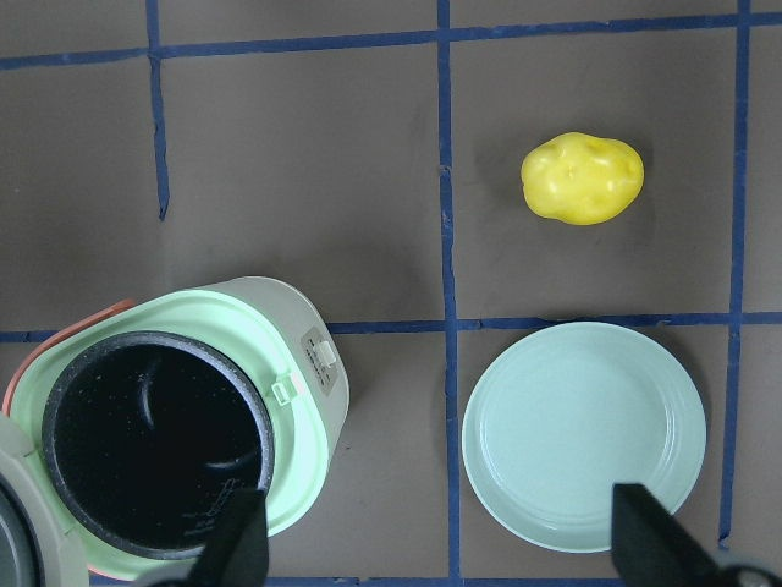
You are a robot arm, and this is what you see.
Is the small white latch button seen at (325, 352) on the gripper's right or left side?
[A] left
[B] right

[A]

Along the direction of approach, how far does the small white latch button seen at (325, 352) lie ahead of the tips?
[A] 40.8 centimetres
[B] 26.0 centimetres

[B]

